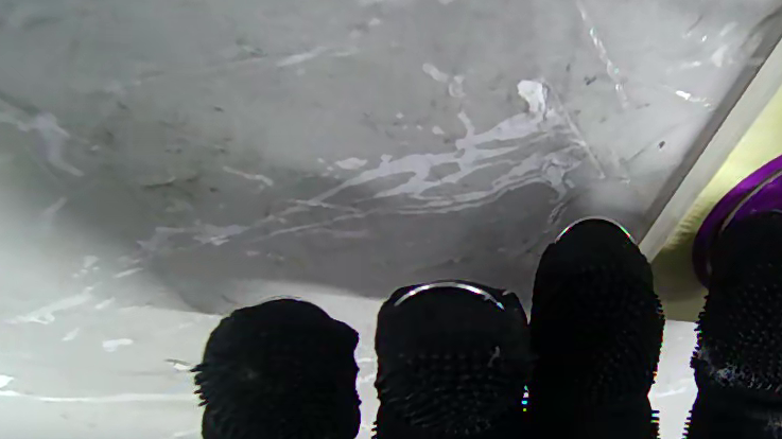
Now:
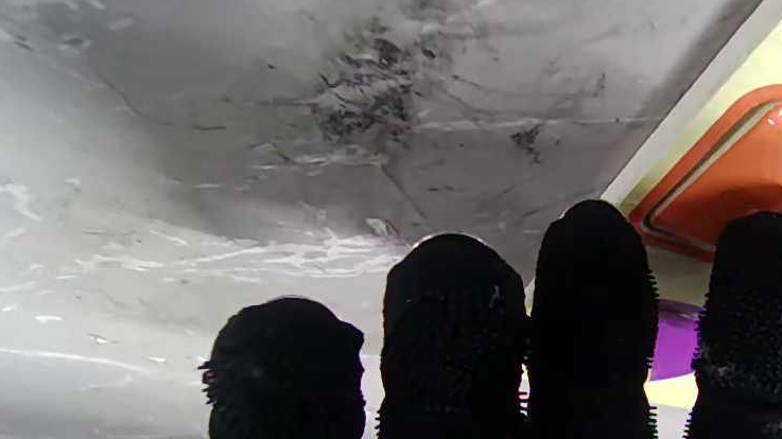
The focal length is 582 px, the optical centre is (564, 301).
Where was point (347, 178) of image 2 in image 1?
[490, 5]
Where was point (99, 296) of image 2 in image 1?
[170, 297]
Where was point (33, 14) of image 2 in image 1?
out of view
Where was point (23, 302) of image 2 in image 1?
[85, 324]
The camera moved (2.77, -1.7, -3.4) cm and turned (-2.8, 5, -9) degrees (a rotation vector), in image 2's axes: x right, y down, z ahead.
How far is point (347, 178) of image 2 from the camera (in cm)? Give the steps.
Match in image 1: (490, 5)
Lens distortion: small
Without the rotation = (490, 5) rotated by (2.8, -5, 9) degrees = (487, -48)
Parallax in y = -48 − 178 = -226 px
Pixels from centre = -48 − 301 = -349 px
Depth = (focal length × move down − pixels from centre × move ahead) / parallax = (582 × (-1.7) − (-349) × (-3.4)) / (-226) = (-989.4 − 1186.6) / (-226) = -2176 / (-226) = 9.6 cm
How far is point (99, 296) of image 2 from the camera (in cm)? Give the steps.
Match in image 1: (170, 297)
Lens distortion: small
Without the rotation = (170, 297) rotated by (2.8, -5, 9) degrees = (98, 197)
Parallax in y = 197 − 296 = -99 px
Pixels from centre = 197 − 301 = -104 px
Depth = (focal length × move down − pixels from centre × move ahead) / parallax = (582 × (-1.7) − (-104) × (-3.4)) / (-99) = (-989.4 − 353.6) / (-99) = -1343 / (-99) = 13.6 cm
